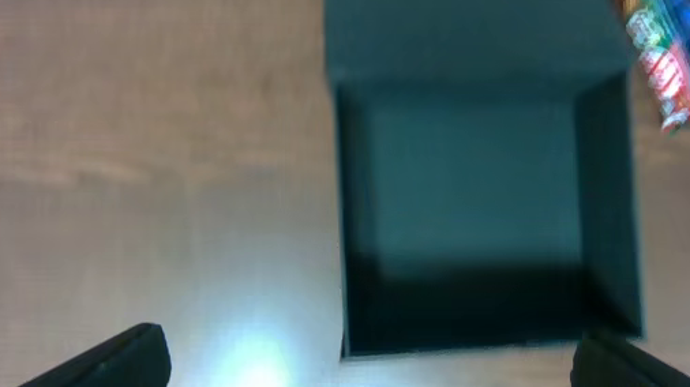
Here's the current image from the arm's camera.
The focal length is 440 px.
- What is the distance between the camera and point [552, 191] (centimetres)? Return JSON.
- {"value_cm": 35.2}
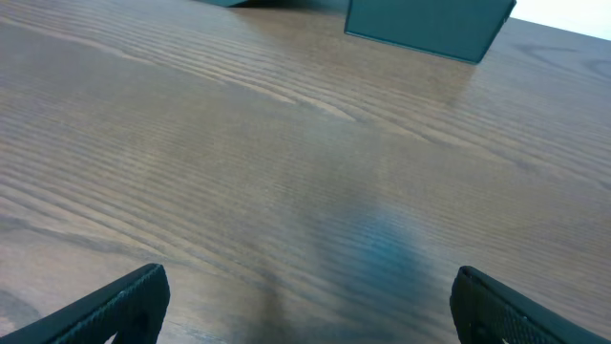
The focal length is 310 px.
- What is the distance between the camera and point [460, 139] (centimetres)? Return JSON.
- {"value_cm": 31.0}
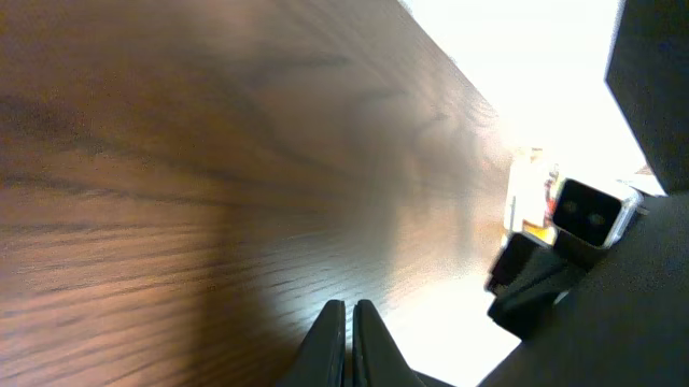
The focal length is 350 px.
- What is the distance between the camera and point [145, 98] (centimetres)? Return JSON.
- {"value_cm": 12.1}
